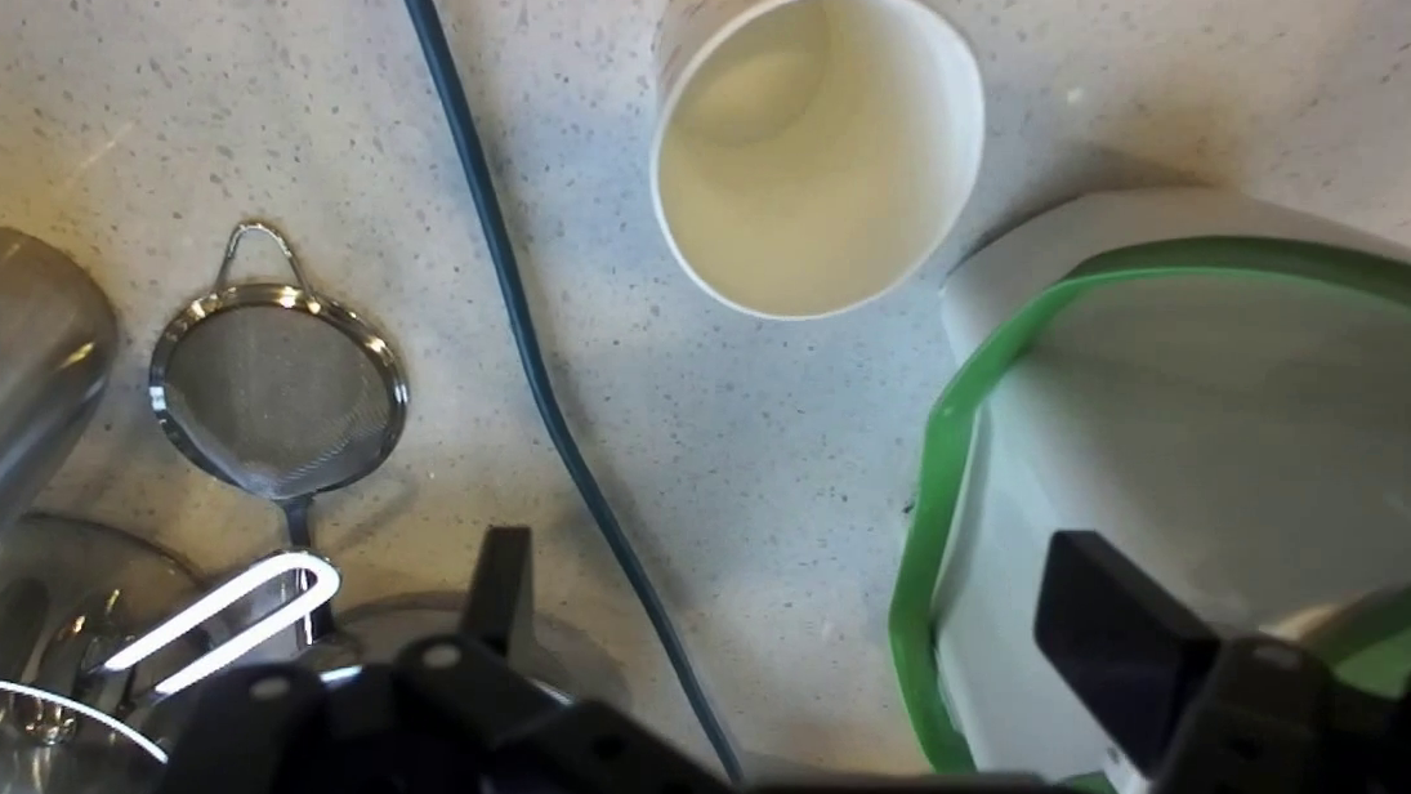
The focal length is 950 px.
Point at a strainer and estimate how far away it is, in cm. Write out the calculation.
Pixel: (275, 379)
Endpoints: (186, 306), (377, 465)
Span in the image = √((377 − 186)² + (465 − 306)²) = 249 px
Physical span ≈ 9.7 cm
Distance from the camera = focal length × physical span / span in the image = 950 × 9.7 / 249 = 37.0 cm
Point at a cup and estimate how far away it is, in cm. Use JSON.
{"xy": [820, 83], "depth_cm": 32.8}
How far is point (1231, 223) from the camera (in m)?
0.277
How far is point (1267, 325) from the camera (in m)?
0.256
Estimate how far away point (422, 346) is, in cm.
38.5
